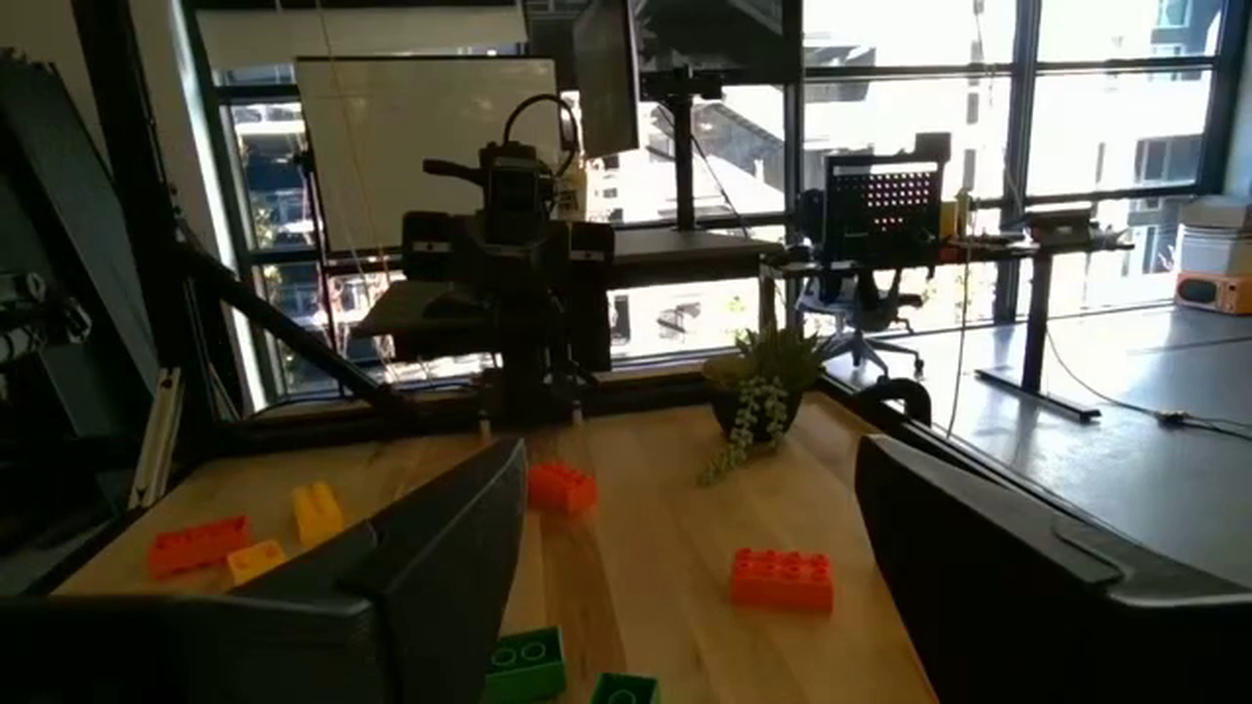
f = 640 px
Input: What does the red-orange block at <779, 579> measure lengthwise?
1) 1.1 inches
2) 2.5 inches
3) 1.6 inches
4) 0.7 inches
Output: 2
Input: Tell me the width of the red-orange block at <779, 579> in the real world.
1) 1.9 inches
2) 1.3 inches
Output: 2
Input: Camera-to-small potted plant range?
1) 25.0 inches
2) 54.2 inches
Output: 1
